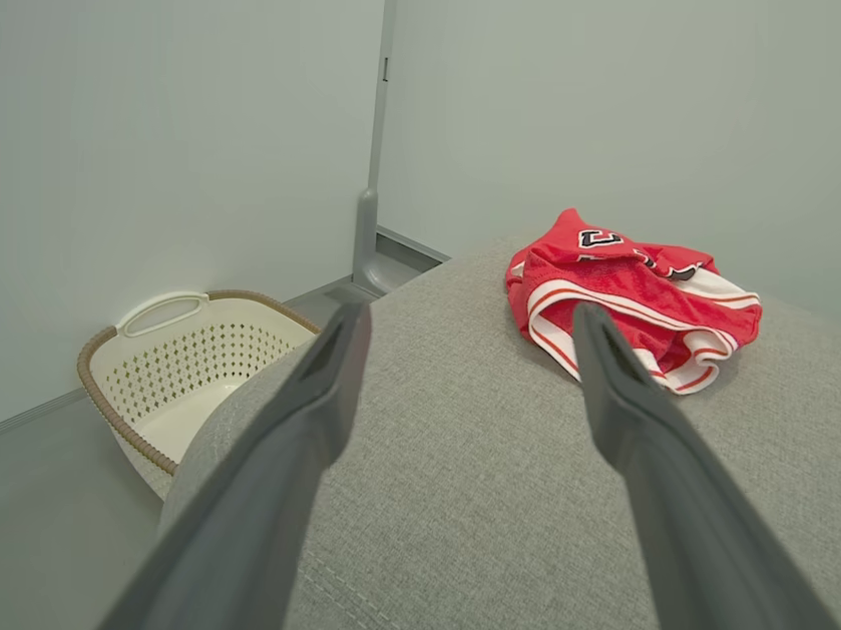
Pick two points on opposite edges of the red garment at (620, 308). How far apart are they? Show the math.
True size ≈ 15.4 cm
Opposite edges: (508, 270), (736, 348)
Size in the image = sqrt((736 - 508)^2 + (348 - 270)^2) = 241 px
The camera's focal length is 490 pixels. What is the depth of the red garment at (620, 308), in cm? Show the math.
Distance from the camera = focal length * true size / size in the image = 490 * 15.4 / 241 = 31.3 cm
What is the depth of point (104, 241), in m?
0.51
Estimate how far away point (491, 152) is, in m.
0.95
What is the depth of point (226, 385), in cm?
70.3
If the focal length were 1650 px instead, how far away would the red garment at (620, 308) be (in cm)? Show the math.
Distance from the camera = focal length * true size / size in the image = 1650 * 15.4 / 241 = 105.4 cm
